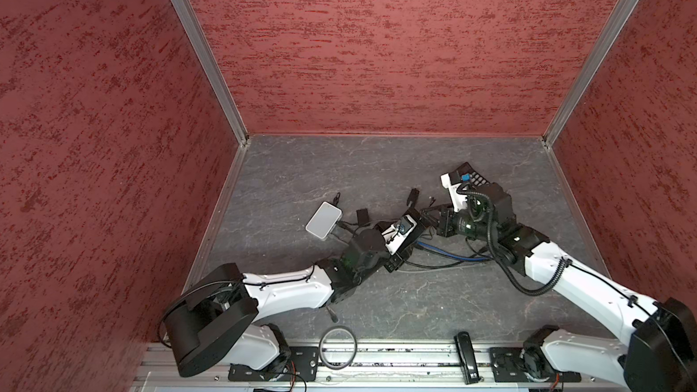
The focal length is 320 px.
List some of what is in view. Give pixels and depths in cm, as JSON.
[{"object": "black ethernet cable", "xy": [342, 223], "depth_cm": 98.0}, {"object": "blue ethernet cable", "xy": [430, 247], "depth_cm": 94.7}, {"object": "black power adapter with cord", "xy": [362, 215], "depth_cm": 100.7}]
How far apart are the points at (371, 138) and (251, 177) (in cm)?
45.4
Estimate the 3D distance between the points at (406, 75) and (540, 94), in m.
0.482
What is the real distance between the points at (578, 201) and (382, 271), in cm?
73.0
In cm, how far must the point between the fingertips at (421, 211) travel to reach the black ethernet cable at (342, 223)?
29.2
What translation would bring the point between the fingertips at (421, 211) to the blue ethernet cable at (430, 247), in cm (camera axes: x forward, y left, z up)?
14.9, -4.3, -12.7
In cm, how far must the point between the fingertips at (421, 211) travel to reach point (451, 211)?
10.7
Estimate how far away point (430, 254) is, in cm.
93.7
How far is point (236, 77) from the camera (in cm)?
107.5
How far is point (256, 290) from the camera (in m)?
0.477
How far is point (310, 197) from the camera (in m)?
1.060
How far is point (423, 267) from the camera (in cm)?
91.1
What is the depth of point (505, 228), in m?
0.633
